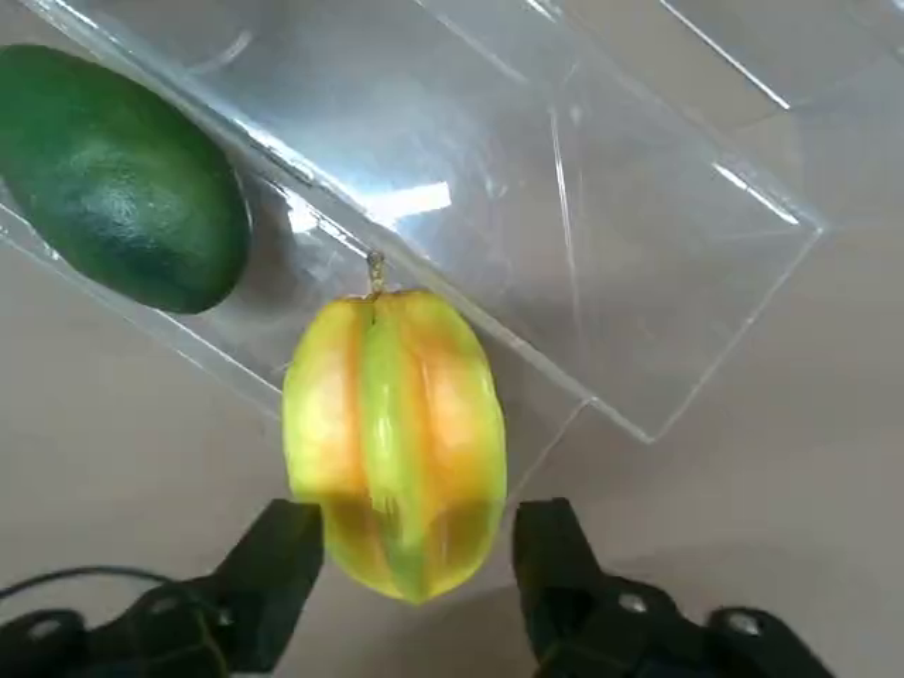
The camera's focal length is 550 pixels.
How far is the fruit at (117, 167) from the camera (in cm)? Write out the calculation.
Actual size ≈ 5.5 cm
Endpoints: (70, 263), (154, 93)
Size in the image = sqrt((154 - 70)^2 + (263 - 93)^2) = 190 px
Distance = focal length * actual size / size in the image = 550 * 5.5 / 190 = 15.9 cm
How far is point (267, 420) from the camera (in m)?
0.246
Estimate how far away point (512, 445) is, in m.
0.253
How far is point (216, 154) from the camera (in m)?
0.167
